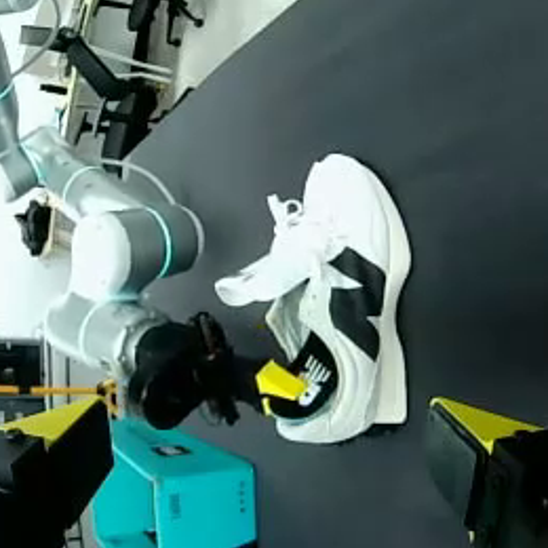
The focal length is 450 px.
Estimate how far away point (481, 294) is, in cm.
35.5
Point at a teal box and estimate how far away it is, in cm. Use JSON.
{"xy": [173, 511], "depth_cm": 49.8}
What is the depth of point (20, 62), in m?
3.106
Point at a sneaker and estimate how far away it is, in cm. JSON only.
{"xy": [331, 275], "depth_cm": 39.4}
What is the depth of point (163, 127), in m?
1.021
